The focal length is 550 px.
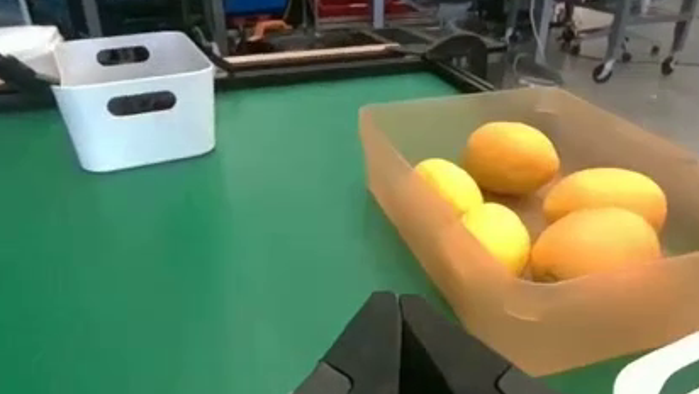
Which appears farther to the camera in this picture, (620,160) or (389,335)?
(620,160)

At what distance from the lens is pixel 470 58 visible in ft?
2.591

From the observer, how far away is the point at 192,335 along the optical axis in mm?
302

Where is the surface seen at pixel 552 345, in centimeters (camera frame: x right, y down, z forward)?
(9.7, 7.2, 26.2)

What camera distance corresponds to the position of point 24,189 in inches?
18.27

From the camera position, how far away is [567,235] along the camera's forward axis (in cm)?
30.2

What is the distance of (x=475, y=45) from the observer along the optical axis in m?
0.784

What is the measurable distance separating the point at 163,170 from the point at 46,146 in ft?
0.489

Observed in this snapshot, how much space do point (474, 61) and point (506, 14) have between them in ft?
10.758

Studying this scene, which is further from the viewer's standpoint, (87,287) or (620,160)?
(620,160)

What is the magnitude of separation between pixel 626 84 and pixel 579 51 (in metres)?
0.661

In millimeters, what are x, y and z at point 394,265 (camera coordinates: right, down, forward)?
(30, 46, 364)

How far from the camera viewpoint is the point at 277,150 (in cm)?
54.1

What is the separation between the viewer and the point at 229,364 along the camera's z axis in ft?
0.929

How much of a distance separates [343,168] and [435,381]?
428 millimetres

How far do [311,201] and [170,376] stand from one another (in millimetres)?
201

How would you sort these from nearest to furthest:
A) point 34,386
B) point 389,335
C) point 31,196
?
point 389,335, point 34,386, point 31,196

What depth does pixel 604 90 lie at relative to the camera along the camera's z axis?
3.268m

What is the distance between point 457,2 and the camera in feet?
11.995

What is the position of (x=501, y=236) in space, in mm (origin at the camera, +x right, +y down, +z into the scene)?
(85, 23, 308)

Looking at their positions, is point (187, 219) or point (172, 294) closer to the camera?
point (172, 294)

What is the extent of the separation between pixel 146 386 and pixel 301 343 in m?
0.081

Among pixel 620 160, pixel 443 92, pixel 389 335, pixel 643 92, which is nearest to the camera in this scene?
pixel 389 335
